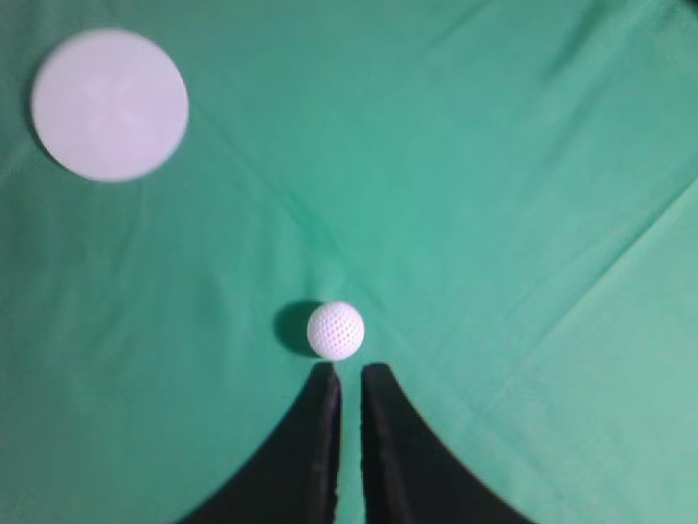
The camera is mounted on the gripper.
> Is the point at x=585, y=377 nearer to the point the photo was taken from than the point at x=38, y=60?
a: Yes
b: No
a
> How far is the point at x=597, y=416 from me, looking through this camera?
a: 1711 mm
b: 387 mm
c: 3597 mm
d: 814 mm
b
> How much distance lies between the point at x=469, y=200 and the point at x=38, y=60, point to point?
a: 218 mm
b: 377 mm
b
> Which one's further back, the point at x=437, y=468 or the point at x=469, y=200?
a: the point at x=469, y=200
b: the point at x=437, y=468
a
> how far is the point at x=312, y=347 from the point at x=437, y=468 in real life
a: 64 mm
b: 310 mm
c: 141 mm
b
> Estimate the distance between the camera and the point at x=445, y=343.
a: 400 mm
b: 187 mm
a
